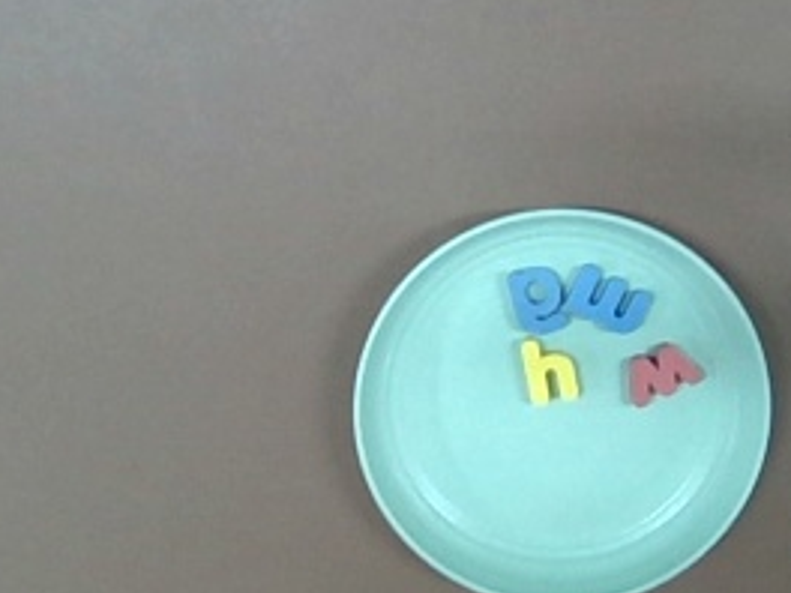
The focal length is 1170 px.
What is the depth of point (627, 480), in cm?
58.6
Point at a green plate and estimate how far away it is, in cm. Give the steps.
Position in the image: (582, 501)
Edges: (355, 408), (771, 408)
Size in the image = 771 - 355 = 416 px
Real size ≈ 20.0 cm
Distance from the camera = focal length * real size / size in the image = 1170 * 20.0 / 416 = 56.2 cm
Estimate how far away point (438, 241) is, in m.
0.572
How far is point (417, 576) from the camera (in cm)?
60.0
